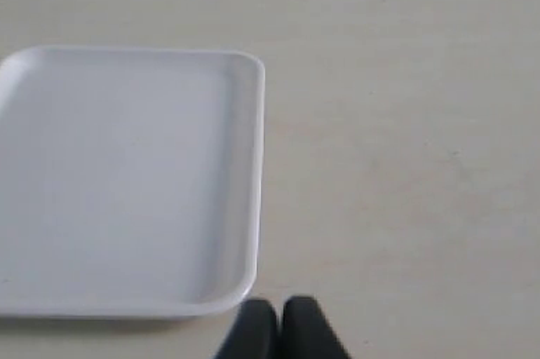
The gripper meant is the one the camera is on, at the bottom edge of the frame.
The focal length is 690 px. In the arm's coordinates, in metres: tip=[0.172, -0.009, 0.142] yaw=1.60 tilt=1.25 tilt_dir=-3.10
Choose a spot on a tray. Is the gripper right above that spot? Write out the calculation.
Tray: at (89, 191)
Where the gripper would land: below the image
Gap right in the image ≈ -0.114 m
Gap up in the image ≈ 0.234 m
Image right, in the arm's axes = (cos(yaw), sin(yaw)) = (cos(1.60), sin(1.60)) = (-0.029, 1.000)
Image up, in the arm's axes = (-sin(yaw), cos(yaw)) = (-1.000, -0.029)
Move = gap right × image right + gap up × image up = -0.114 × (-0.029, 1.000) + 0.234 × (-1.000, -0.029) = (-0.231, -0.121) m
Target = tip + move = (0.172, -0.009) + (-0.231, -0.121) = (-0.059, -0.130) m
Distance to move = √((-0.231)² + (-0.121)²) = 0.261 m
Lined up (within 0.02 m)? 0.261 ≥ 0.02, so no
